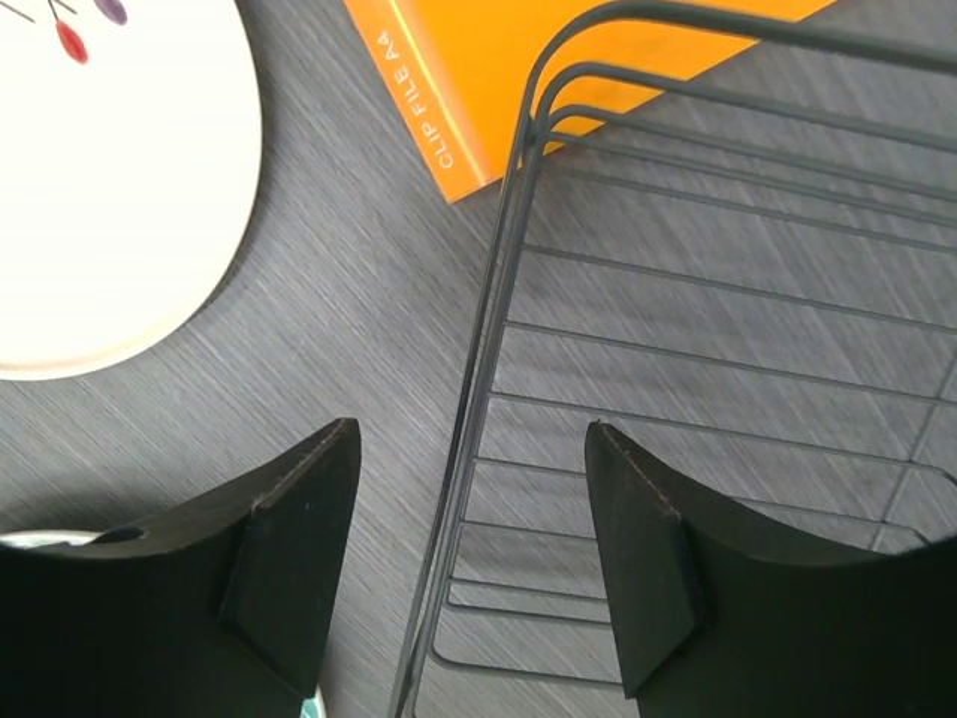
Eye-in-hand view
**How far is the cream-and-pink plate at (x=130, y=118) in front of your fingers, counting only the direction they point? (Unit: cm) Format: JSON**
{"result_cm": 12.6}

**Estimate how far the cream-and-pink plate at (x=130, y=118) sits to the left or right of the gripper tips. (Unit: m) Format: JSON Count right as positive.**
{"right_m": -0.129}

